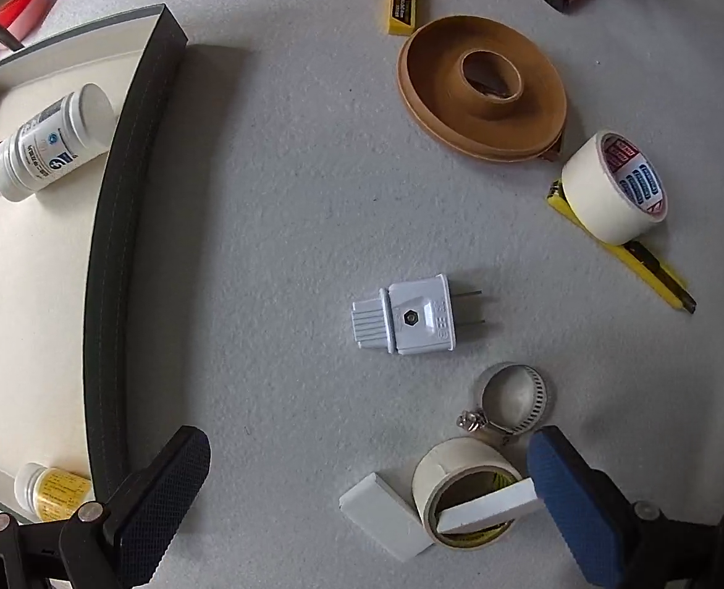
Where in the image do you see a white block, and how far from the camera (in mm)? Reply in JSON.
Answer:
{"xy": [492, 511], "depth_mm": 124}

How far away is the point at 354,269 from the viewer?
0.168 m

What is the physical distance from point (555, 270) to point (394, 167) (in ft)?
0.307

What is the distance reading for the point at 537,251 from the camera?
172 millimetres

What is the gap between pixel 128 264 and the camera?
0.524 feet

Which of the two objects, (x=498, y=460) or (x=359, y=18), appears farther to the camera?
(x=359, y=18)

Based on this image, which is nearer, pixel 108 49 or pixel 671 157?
pixel 108 49

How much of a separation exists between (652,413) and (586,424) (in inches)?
2.19

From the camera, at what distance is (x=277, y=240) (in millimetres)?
167

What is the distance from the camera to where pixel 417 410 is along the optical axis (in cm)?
16.8

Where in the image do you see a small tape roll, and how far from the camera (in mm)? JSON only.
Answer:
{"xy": [464, 489], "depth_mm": 144}

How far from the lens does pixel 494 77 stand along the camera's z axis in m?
0.158

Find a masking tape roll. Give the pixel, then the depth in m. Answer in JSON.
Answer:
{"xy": [614, 190], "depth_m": 0.132}

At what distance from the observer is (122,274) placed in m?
0.155

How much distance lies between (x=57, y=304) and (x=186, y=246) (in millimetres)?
86

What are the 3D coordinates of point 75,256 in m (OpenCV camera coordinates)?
(-0.150, -0.023, 0.158)

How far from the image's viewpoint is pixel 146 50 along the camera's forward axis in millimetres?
129

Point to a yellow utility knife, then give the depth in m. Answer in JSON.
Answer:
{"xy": [655, 270], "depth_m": 0.166}

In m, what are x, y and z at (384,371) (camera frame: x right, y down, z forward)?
(0.010, 0.034, 0.168)

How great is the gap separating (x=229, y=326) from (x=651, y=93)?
0.305 m

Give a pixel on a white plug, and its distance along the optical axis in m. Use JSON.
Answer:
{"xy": [414, 317], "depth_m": 0.154}

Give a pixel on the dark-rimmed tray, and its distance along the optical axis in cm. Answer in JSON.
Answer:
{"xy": [125, 245], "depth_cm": 15.4}
